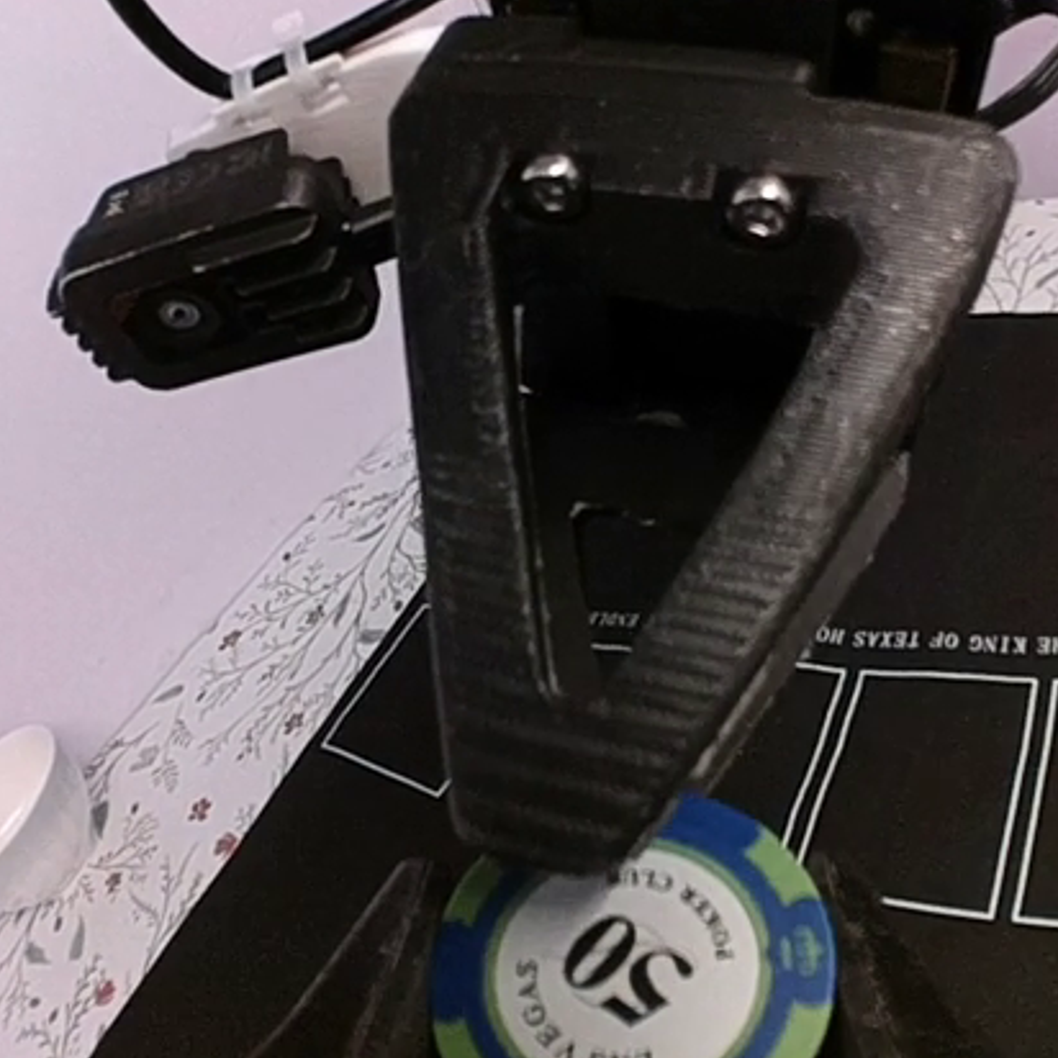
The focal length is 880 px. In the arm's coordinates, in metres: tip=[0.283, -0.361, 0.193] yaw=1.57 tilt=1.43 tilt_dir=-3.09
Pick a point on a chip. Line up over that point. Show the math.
Chip: at (679, 969)
Going straight down, the gripper lands at: (627, 901)
Gap right in the image ≈ 0.011 m
Gap up in the image ≈ -0.016 m
Image right, in the arm's axes = (cos(yaw), sin(yaw)) = (cos(1.57), sin(1.57)) = (0.001, 1.000)
Image up, in the arm's axes = (-sin(yaw), cos(yaw)) = (-1.000, 0.001)
Move = gap right × image right + gap up × image up = 0.011 × (0.001, 1.000) + (-0.016) × (-1.000, 0.001) = (0.016, 0.011) m
Goal = tip + move = (0.283, -0.361) + (0.016, 0.011) = (0.299, -0.350) m
Distance to move = √(0.016² + 0.011²) = 0.019 m
Lined up already (within 0.02 m)? 0.019 < 0.02, so yes
